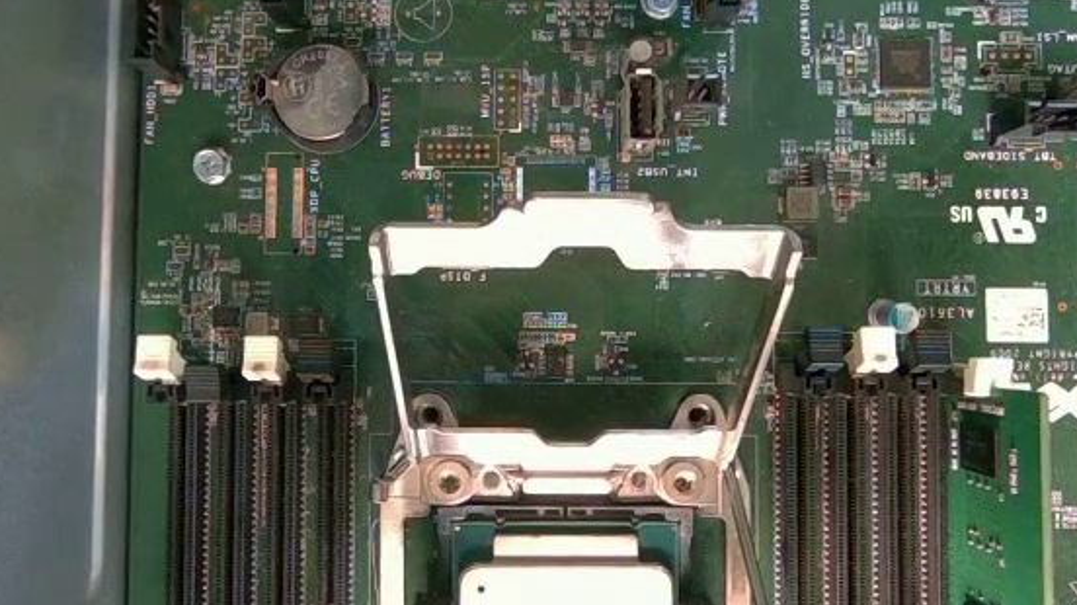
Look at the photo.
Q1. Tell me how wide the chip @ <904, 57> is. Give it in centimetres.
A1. 1.1 cm

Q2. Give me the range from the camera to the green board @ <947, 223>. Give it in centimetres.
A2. 16.1 cm

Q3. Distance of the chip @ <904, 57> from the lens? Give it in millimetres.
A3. 162 mm

